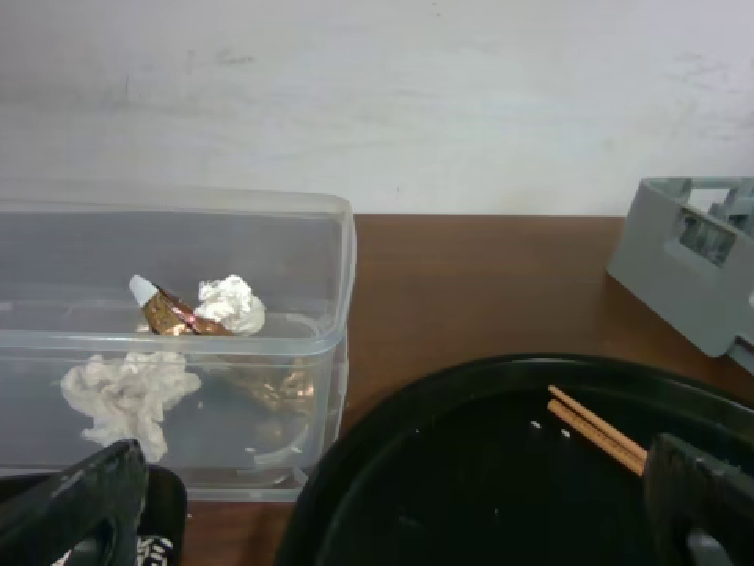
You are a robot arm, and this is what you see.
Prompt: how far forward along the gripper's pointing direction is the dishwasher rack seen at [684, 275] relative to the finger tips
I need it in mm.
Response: 337 millimetres.

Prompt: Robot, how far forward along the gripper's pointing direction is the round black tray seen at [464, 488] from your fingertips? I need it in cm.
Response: The round black tray seen at [464, 488]: 13.9 centimetres.

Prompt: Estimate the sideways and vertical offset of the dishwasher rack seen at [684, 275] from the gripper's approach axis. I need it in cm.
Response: The sideways and vertical offset from the gripper's axis to the dishwasher rack seen at [684, 275] is 25.2 centimetres to the right and 11.9 centimetres down.

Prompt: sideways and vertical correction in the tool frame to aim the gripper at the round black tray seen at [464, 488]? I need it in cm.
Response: Shift 3.7 centimetres to the right and 16.0 centimetres down.

